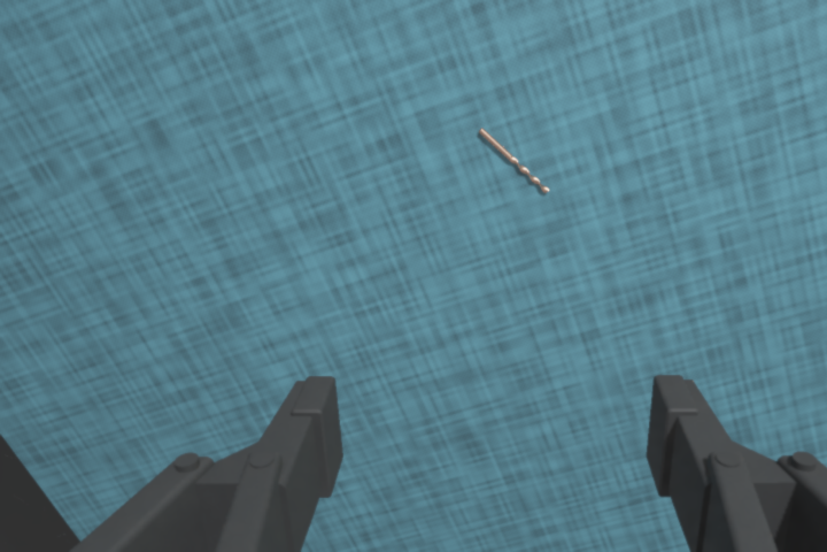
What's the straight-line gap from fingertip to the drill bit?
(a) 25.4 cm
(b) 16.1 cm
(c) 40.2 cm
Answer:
(a)
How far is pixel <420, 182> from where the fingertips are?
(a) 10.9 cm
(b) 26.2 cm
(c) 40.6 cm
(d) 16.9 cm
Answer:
(b)
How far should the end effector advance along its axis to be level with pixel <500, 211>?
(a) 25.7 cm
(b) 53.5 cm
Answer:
(a)
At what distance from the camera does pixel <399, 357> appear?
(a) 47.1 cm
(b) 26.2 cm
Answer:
(a)
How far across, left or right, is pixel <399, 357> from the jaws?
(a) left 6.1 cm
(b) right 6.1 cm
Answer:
(a)
